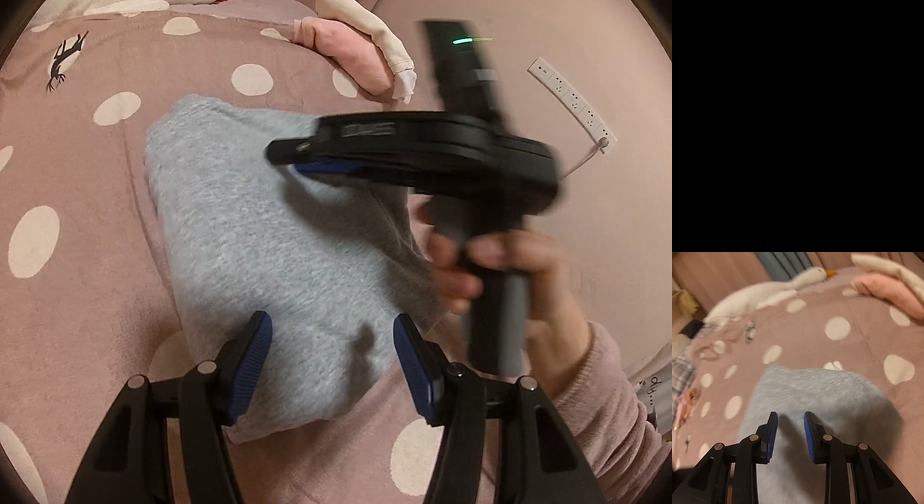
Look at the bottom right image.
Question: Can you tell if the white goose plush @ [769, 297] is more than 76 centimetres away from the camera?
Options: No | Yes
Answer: No

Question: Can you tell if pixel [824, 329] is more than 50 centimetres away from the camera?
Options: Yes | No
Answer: No

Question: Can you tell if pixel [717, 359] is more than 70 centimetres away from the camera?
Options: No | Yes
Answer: No

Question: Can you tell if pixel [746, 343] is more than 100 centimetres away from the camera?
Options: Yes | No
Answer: No

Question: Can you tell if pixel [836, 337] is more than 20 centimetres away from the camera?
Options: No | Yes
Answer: Yes

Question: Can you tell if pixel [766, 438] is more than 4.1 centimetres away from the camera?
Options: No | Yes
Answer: Yes

